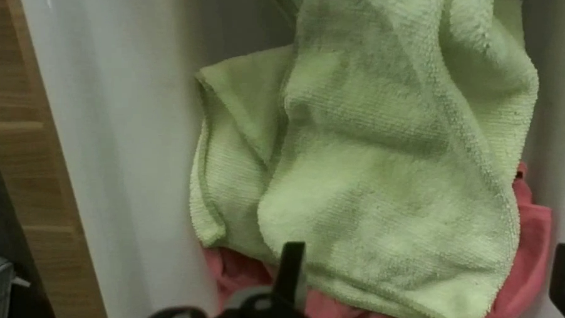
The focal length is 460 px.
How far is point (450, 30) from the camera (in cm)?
19.5
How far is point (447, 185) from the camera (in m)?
0.257
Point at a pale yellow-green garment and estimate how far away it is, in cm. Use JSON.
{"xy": [392, 125], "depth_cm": 24.4}
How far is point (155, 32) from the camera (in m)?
0.255
